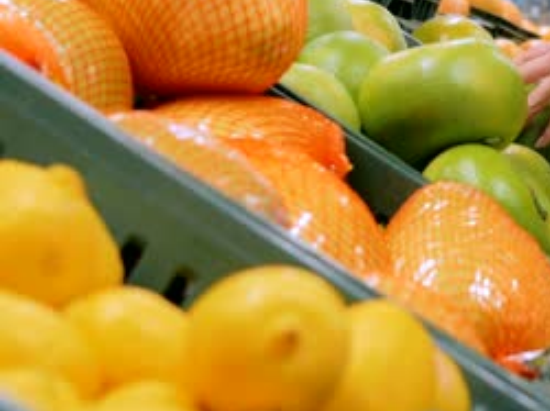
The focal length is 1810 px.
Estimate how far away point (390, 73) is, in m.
1.447
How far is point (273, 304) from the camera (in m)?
0.872
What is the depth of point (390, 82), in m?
1.443
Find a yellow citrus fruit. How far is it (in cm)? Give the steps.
Location: (130, 335)
Opposite edges: (73, 302), (181, 363)
Apparent size = sqrt((181 - 73)**2 + (363 - 302)**2) = 124 px
True size ~ 6.2 cm
Distance from the camera = focal length * true size / apparent size = 1810 * 6.2 / 124 = 90.5 cm
